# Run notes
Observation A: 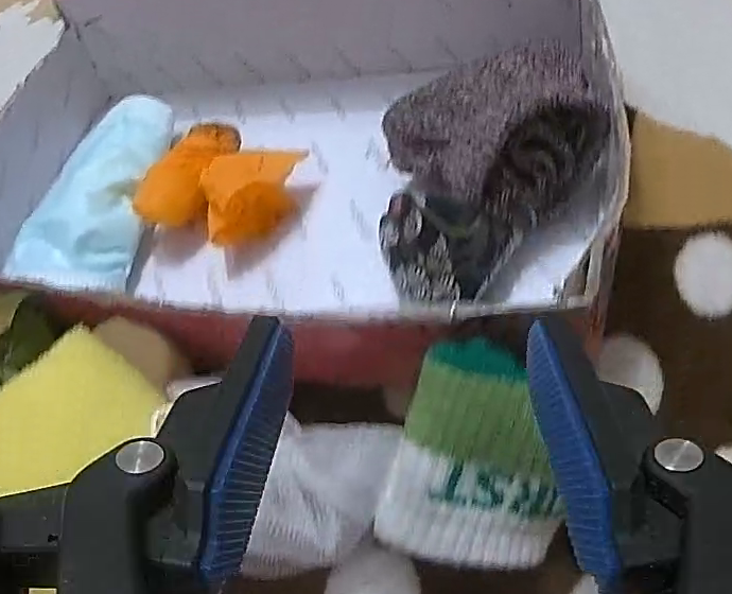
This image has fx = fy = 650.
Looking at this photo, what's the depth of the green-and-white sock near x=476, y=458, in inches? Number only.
5.8
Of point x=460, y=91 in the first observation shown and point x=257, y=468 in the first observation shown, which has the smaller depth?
point x=257, y=468 in the first observation shown
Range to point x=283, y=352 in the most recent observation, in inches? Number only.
4.6
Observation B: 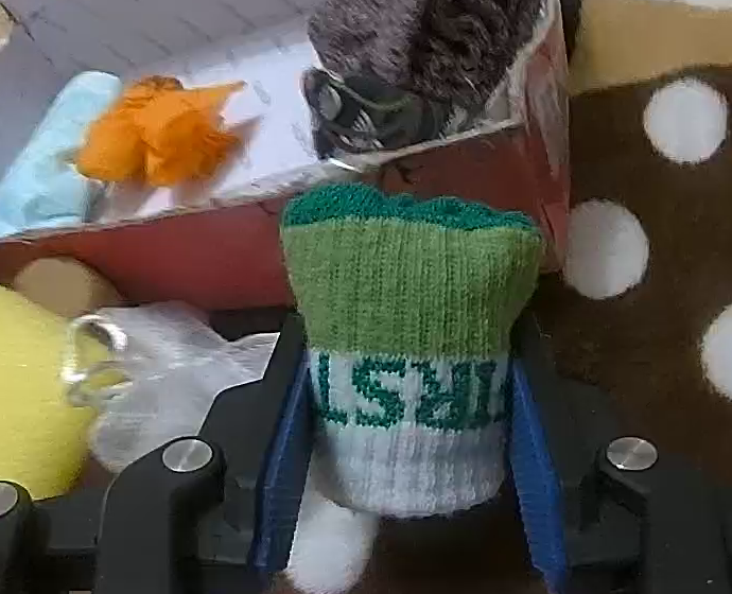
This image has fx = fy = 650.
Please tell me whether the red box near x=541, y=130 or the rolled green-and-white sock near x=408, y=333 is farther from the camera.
red box
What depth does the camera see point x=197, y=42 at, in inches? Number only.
12.1
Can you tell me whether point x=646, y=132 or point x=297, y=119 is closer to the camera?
point x=646, y=132
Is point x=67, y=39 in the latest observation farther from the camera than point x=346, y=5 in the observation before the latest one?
Yes.
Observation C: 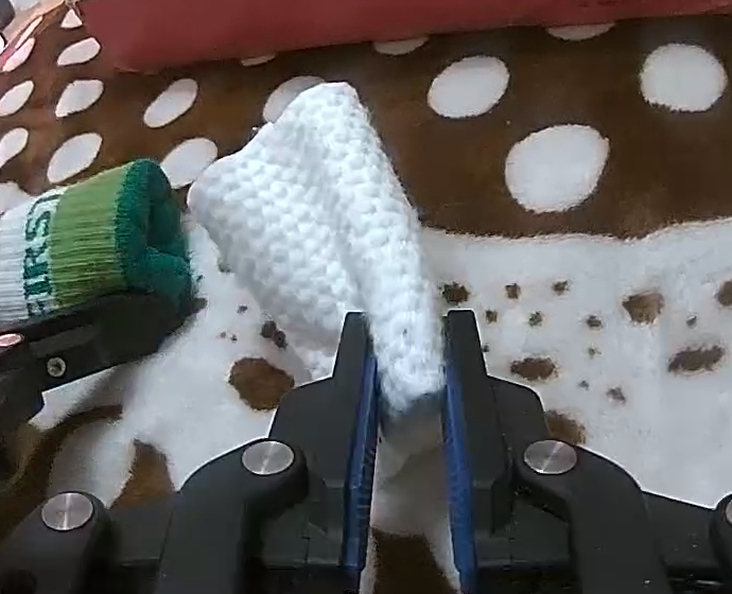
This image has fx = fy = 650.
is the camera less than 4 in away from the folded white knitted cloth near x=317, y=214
No.
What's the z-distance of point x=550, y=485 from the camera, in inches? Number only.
3.0
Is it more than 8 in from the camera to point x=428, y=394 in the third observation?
No.
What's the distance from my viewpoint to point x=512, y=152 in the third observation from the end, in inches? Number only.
7.9
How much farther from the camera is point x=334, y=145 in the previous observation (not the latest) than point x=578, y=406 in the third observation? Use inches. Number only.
2.0
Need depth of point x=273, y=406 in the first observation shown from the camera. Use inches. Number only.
4.2
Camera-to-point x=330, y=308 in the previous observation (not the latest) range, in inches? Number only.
4.0
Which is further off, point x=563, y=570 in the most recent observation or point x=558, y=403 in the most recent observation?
point x=558, y=403 in the most recent observation
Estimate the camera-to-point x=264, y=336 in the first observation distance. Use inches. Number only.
4.4
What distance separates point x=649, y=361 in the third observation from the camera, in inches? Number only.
4.7
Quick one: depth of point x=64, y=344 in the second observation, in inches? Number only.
5.7
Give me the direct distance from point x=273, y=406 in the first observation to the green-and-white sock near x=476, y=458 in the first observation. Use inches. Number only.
2.4
